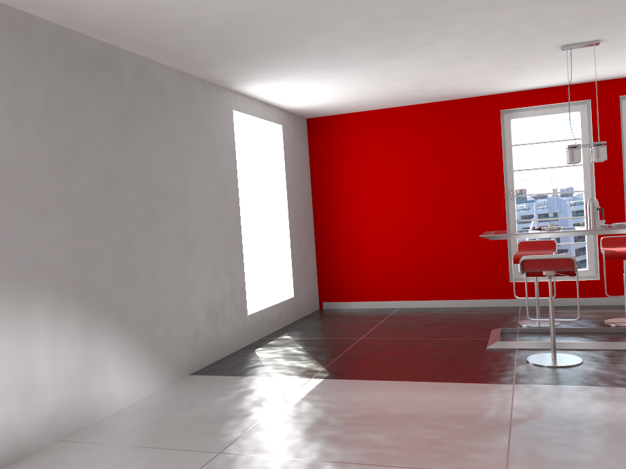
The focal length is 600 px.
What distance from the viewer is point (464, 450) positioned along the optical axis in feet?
10.2

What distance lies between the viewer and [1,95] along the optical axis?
11.2ft

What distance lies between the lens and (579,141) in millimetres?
7207

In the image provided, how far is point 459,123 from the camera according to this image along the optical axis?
754cm

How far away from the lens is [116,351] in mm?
4225

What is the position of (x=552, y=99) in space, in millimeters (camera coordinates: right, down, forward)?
(2821, -1589, 7174)

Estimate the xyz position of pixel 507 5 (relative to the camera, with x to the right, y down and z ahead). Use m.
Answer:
(1.32, -1.55, 4.14)

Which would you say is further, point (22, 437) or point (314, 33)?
point (314, 33)

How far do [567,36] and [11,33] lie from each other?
415cm

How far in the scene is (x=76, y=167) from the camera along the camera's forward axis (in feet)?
13.0

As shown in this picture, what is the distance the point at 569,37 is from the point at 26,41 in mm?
4124

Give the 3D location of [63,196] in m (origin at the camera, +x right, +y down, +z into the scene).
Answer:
(-1.58, -0.24, 3.83)

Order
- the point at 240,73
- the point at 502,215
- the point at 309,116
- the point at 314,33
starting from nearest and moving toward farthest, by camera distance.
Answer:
the point at 314,33 < the point at 240,73 < the point at 502,215 < the point at 309,116

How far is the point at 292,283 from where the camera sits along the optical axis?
743 cm

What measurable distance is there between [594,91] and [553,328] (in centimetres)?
357

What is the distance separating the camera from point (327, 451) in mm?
3224

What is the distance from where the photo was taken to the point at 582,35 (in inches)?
197

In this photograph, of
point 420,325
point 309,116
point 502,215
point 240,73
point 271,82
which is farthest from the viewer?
point 309,116

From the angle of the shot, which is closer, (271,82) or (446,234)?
(271,82)

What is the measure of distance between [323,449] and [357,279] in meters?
4.89

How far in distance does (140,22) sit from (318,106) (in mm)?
3596

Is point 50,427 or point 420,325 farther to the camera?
point 420,325

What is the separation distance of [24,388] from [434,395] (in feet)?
8.39
